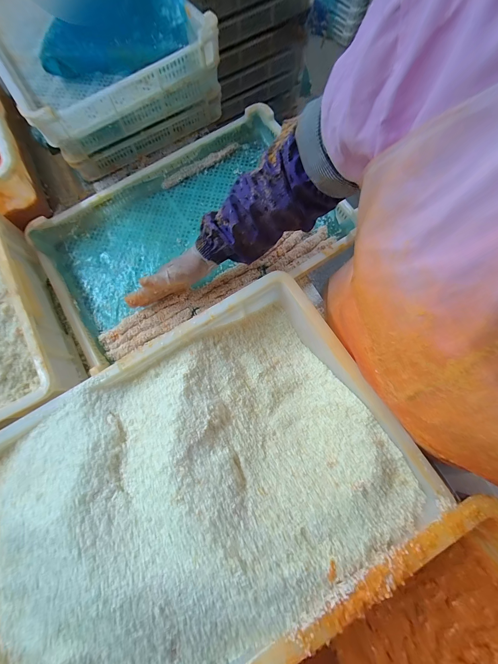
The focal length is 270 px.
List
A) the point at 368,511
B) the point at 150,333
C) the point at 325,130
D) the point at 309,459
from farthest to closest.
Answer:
the point at 150,333, the point at 309,459, the point at 368,511, the point at 325,130

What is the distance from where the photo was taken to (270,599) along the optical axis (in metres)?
0.316

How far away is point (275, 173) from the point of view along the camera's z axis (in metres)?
0.389

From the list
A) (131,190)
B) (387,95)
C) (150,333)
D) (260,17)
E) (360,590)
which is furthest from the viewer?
(260,17)

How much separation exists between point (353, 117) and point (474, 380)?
9.70 inches

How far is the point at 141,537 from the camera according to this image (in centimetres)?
33.4

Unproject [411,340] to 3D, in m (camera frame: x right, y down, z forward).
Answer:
(0.145, 0.008, 0.242)

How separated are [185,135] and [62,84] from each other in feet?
0.901

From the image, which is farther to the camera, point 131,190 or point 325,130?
point 131,190

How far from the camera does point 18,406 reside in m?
0.427

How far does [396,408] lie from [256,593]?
10.68 inches

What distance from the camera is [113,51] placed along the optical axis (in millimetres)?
538

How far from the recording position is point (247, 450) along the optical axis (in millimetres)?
414

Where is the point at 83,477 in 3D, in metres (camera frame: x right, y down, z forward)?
(-0.215, 0.188, 0.350)

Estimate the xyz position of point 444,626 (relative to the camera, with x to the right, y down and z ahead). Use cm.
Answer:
(29.6, 44.6, 40.9)

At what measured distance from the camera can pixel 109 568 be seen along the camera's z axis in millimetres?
310

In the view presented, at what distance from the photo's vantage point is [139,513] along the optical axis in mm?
350

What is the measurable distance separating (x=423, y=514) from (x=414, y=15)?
1.707ft

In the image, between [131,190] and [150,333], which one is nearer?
[150,333]

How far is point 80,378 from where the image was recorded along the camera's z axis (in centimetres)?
54.0

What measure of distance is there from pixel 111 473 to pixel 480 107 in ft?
1.661

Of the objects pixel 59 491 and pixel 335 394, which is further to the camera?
pixel 335 394

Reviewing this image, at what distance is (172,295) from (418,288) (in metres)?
0.441
